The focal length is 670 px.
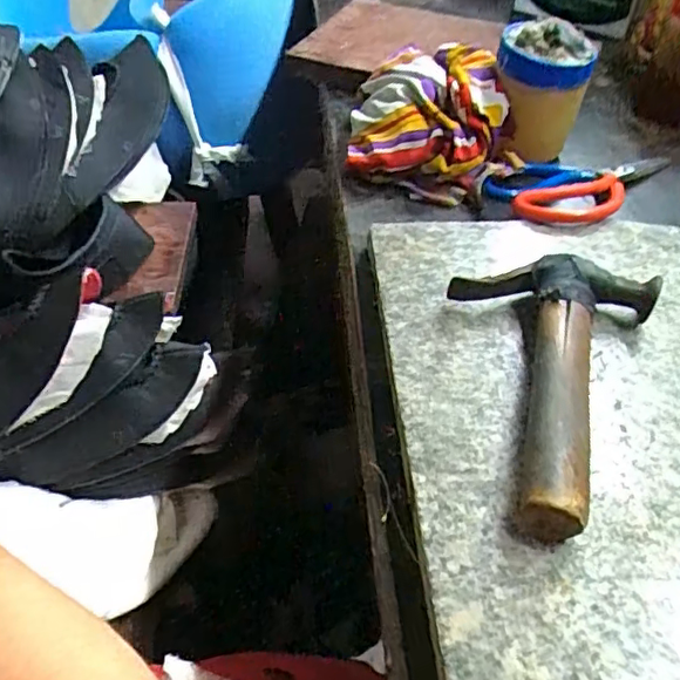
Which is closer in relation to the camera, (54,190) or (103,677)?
(103,677)

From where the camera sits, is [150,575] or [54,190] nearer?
[150,575]

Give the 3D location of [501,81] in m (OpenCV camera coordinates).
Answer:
(0.124, -0.198, 0.514)

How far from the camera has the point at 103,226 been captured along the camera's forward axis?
2.173 feet

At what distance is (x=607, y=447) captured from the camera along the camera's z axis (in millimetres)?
344

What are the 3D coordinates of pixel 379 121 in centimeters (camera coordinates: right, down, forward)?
(3.2, -18.0, 55.1)

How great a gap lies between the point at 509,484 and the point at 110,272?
0.502 metres

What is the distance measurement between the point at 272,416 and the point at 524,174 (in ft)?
1.001

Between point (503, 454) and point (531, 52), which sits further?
point (531, 52)

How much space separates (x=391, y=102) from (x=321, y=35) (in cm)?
20.3

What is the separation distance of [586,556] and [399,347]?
0.491ft

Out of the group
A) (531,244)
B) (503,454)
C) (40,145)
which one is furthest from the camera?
(40,145)

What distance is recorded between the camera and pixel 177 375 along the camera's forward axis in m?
0.570

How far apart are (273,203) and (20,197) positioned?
0.350 m

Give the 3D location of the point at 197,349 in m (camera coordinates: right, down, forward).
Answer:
(-0.122, 0.009, 0.575)

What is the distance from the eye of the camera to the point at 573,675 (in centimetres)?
26.6

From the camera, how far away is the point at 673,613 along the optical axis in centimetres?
28.6

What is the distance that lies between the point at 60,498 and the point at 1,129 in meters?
0.351

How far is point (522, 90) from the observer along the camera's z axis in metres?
0.519

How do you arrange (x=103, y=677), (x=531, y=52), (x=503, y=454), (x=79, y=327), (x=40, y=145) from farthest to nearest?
(x=40, y=145) → (x=79, y=327) → (x=531, y=52) → (x=503, y=454) → (x=103, y=677)

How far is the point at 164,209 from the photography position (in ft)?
2.621

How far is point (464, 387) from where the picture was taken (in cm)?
36.9

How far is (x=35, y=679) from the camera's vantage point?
0.234 metres
